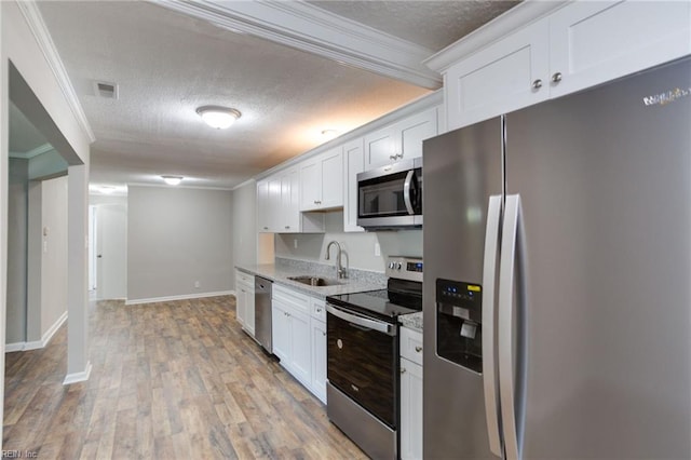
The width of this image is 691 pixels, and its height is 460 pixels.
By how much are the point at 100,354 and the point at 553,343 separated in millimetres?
4691

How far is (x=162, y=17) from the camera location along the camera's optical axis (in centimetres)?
158

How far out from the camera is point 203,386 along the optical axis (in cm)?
321

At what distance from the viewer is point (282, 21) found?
5.28 feet

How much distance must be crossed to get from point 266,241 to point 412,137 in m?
4.17

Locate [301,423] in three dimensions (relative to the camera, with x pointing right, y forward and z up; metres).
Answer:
(-0.32, 2.56, -1.44)

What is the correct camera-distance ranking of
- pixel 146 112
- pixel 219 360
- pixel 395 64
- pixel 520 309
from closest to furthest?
pixel 520 309, pixel 395 64, pixel 146 112, pixel 219 360

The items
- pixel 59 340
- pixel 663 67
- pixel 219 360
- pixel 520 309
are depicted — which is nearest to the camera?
pixel 663 67

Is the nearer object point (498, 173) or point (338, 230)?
point (498, 173)

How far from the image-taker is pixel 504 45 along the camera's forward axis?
1.49 metres

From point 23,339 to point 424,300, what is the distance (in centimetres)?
517

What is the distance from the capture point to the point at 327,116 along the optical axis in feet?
9.82

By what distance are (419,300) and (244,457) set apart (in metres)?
1.53

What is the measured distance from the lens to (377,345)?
205 cm

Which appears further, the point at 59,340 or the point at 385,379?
the point at 59,340

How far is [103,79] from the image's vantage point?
2225mm

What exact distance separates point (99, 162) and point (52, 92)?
3313 millimetres

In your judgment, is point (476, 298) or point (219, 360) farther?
point (219, 360)

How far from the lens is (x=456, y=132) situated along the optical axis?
141 centimetres

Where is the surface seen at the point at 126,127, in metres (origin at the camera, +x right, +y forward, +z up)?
(-2.06, 3.26, 0.96)

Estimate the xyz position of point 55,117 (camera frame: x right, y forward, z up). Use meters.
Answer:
(-1.78, 2.12, 0.69)

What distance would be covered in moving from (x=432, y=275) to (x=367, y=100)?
164 centimetres

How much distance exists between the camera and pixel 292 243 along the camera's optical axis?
5156mm
